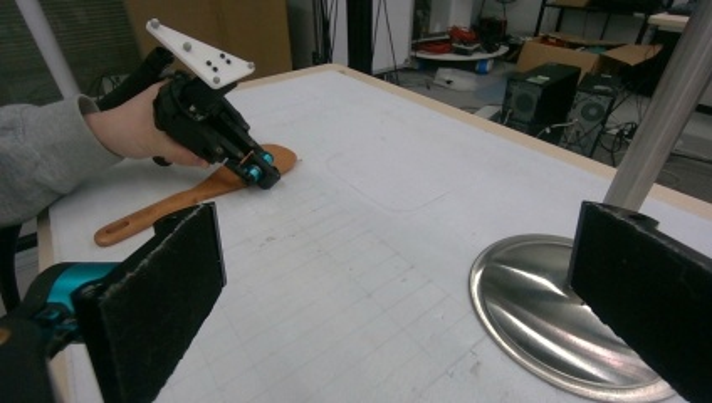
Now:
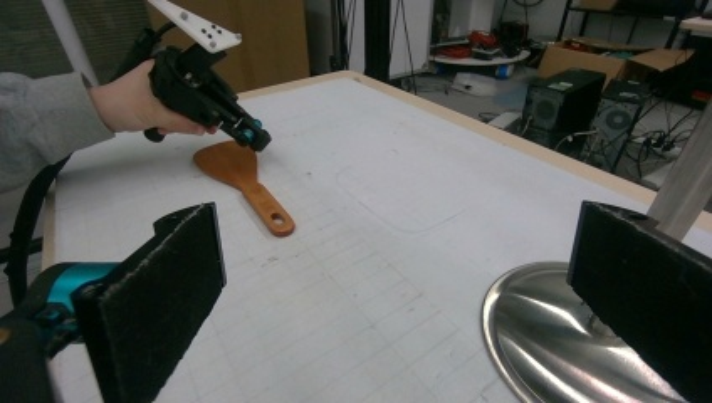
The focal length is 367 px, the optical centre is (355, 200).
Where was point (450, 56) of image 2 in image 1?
[431, 51]
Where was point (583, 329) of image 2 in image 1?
[559, 291]
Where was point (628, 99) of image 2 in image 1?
[602, 92]
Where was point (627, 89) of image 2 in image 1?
[600, 83]
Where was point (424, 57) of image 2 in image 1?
[405, 53]
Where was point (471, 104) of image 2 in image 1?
[452, 98]
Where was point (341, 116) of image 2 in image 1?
[329, 107]
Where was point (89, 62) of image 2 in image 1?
[64, 59]
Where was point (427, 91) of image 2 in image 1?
[410, 86]
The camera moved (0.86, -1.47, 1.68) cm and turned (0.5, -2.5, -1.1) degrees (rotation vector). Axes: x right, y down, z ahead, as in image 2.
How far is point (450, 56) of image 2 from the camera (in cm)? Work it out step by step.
Same point in image 1: (431, 51)
Lens distortion: small
Corrected for the turn = (431, 51) rotated by (-0.5, 2.5, 1.1) degrees = (450, 55)
Parallax in y = 55 - 56 = -1 px, too small to triangulate
Depth by eye ≈ 292.6 cm
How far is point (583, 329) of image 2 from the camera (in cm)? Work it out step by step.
Same point in image 1: (559, 291)
Lens distortion: small
Corrected for the turn = (559, 291) rotated by (-0.5, 2.5, 1.1) degrees = (579, 301)
Parallax in y = 301 - 329 = -28 px
Pixels from centre = 301 - 200 = 101 px
Depth = (focal length * move down - pixels from centre * move ahead) / parallax = (367 * (-1.47) - 101 * 1.68) / (-28) = (-539.49 - 169.68) / (-28) = -709.17 / (-28) = 25.3 cm
